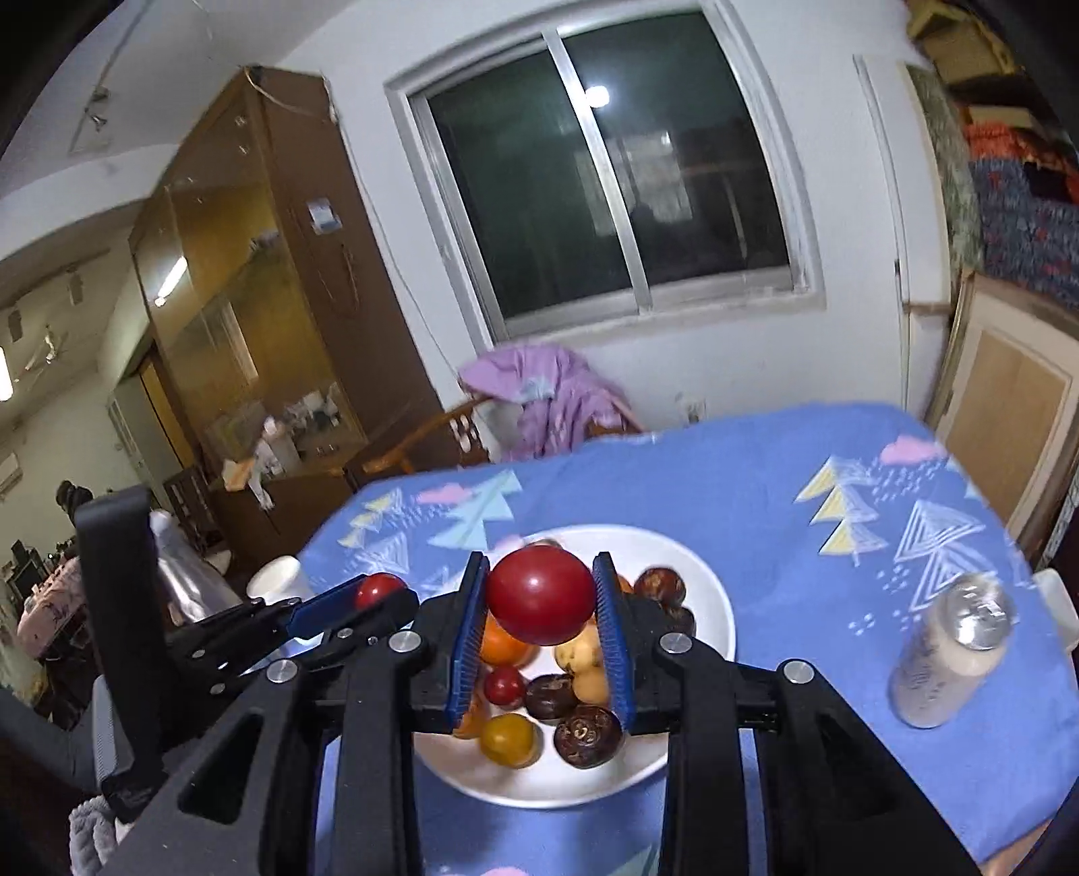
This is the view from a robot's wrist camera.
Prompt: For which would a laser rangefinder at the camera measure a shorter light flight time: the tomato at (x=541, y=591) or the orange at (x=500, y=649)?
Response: the tomato

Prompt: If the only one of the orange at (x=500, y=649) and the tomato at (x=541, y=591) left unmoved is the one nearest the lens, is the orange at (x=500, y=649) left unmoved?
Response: no

